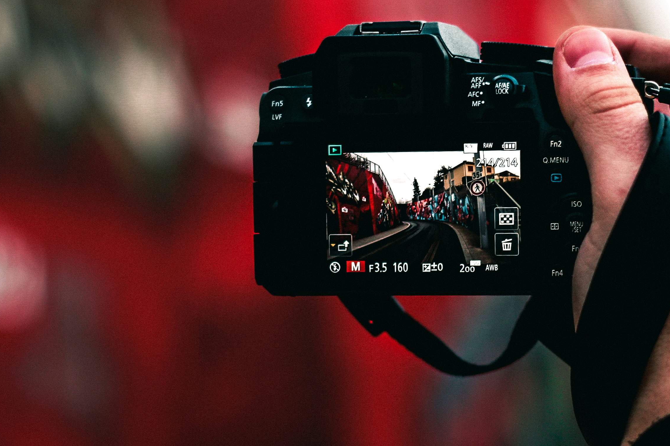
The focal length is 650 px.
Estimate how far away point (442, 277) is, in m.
0.241
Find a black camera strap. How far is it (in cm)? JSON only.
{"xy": [656, 263], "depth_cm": 20.6}
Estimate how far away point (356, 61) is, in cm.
23.8
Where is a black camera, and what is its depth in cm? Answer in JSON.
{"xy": [416, 170], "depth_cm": 23.9}
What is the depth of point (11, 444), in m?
0.299
